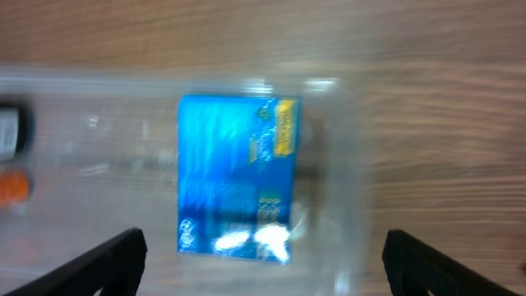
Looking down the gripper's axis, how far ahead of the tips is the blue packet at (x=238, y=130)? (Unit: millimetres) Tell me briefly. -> 84mm forward.
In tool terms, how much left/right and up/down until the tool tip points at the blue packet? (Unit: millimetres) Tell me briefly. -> That's 14mm left and 11mm up.
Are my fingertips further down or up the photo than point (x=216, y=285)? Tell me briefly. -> In the photo, the fingertips appear further up.
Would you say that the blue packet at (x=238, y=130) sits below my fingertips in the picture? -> No.
